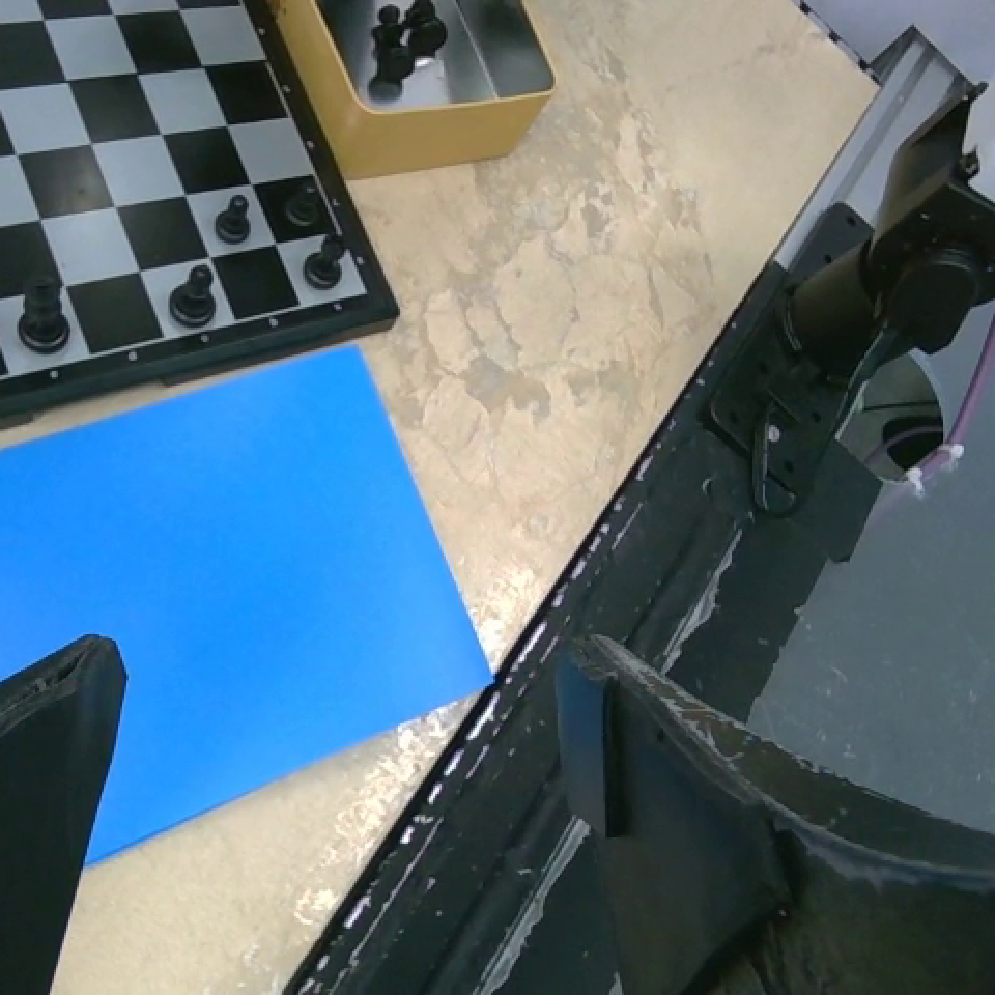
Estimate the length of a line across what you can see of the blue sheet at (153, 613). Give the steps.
Physical span ≈ 15.7 cm
Opposite edges: (93, 426), (214, 805)
Span in pixels = √((214 - 93)² + (805 - 426)²) = 398 px
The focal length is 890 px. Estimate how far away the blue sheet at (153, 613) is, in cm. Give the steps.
Distance = focal length × physical span / span in pixels = 890 × 15.7 / 398 = 35.1 cm
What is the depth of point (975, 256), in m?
0.385
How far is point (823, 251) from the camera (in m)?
0.537
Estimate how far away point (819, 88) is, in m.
0.591
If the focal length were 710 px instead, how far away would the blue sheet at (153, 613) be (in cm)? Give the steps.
Distance = focal length × physical span / span in pixels = 710 × 15.7 / 398 = 28.0 cm
